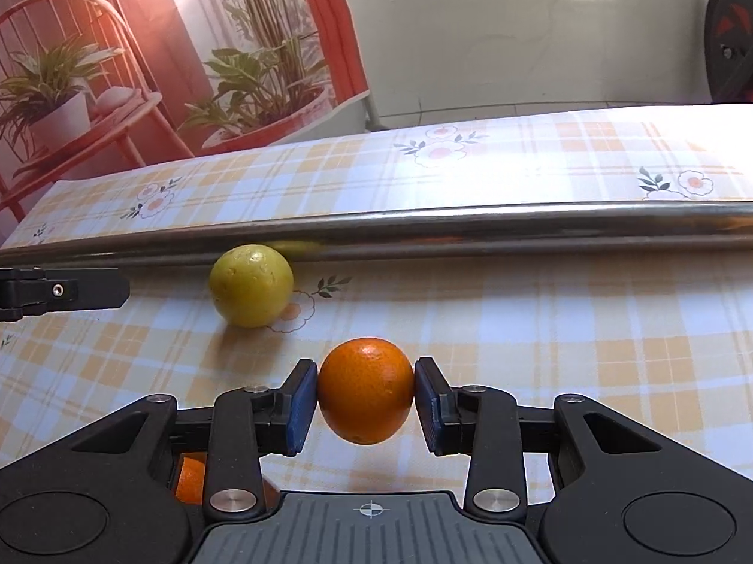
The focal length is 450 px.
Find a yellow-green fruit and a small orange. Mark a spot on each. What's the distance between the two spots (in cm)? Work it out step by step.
Yellow-green fruit: pixel (251, 282), depth ≈ 22.5 cm
Small orange: pixel (364, 385), depth ≈ 12.3 cm
Difference in the image plane ≈ 6.3 cm
Depth difference = 22.5 - 12.3 = 10.2 cm
Straight-line distance = sqrt(difference in the image plane^2 + depth difference^2) = sqrt(6.3^2 + 10.2^2) = 12.0 cm
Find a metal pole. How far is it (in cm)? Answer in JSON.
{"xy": [647, 226], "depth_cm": 19.4}
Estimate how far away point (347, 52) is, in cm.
101.4
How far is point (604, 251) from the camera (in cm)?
20.9
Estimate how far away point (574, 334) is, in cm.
19.0
